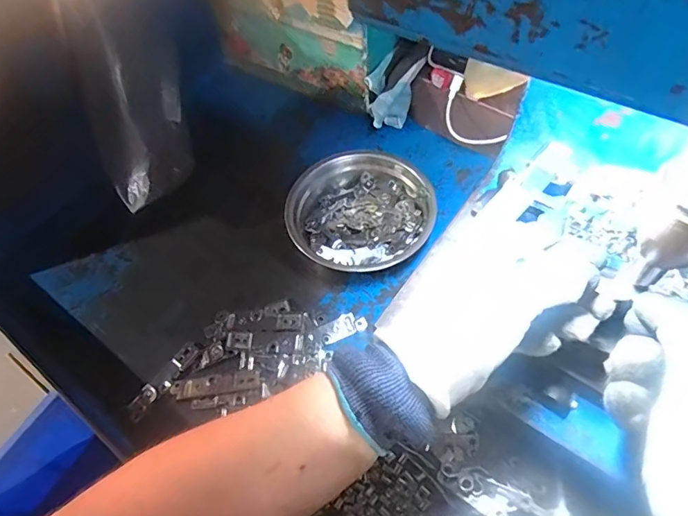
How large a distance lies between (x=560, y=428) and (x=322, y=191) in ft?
1.069

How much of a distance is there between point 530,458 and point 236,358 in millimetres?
264

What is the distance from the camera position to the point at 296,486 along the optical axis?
0.254m

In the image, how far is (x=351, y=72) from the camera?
0.567m

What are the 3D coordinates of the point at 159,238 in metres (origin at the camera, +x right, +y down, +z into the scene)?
(-0.219, -0.024, 0.546)

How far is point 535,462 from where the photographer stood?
342 mm

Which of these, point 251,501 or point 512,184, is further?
point 512,184

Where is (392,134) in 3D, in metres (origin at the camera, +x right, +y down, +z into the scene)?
(0.058, -0.152, 0.589)

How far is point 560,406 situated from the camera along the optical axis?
1.027 feet

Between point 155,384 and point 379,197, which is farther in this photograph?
point 379,197

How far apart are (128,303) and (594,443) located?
1.547 ft

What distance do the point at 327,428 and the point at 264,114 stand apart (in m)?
0.508

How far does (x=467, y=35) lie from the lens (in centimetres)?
12.6

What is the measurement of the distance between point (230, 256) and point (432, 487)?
312mm

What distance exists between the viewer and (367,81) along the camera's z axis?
535mm

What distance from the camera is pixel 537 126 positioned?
38.9 cm

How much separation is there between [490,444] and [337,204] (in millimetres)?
278

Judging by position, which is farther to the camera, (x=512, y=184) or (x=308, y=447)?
(x=512, y=184)

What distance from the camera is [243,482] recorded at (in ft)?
0.810

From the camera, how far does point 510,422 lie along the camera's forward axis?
0.352 meters

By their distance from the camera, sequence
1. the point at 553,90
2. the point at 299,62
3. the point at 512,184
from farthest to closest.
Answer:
the point at 299,62, the point at 553,90, the point at 512,184

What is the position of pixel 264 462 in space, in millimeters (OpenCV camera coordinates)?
(-42, 107, 246)

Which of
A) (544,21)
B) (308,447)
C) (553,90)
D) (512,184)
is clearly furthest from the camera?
(553,90)
